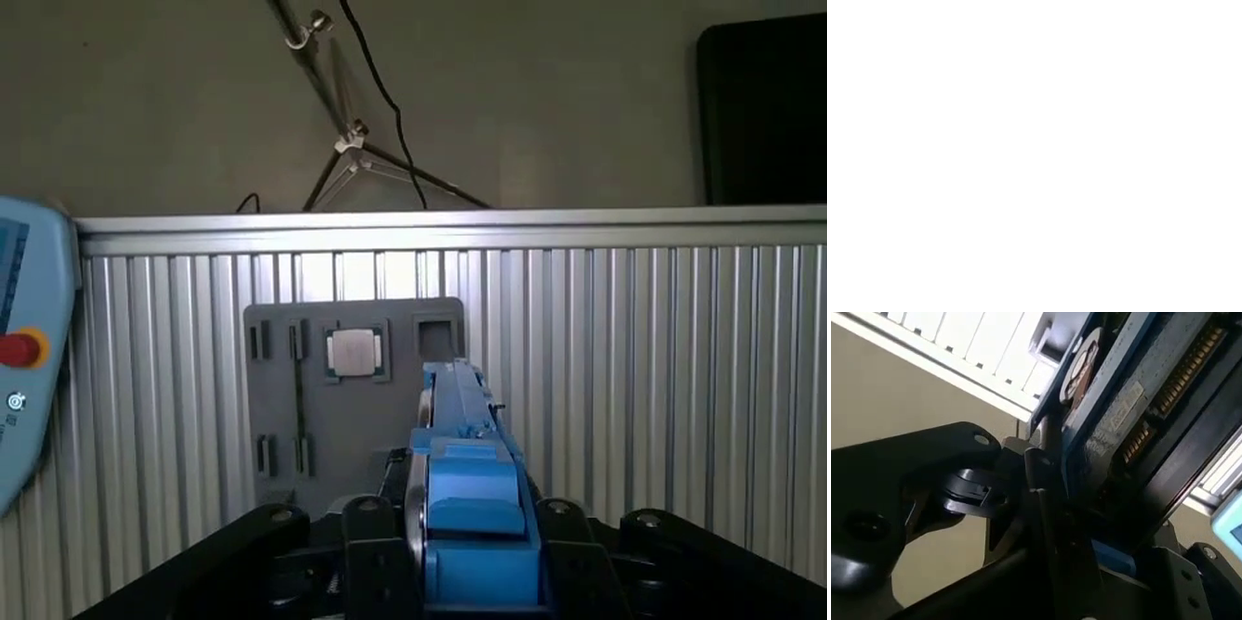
How distant is the disk @ (1144, 390) from pixel (1229, 471)? Use m.
0.483 m
How far does the camera sit from the disk @ (1144, 390)? Use m.
0.103 m
which is deeper pixel (1229, 471) or pixel (1240, 589)
pixel (1229, 471)
Quick one: pixel (964, 313) nearer the lens than pixel (1224, 374)?
no
From the camera, how far is pixel (1032, 366)? Use m.
0.464 m
Nearer to camera: pixel (1059, 551), or pixel (973, 348)?
pixel (1059, 551)
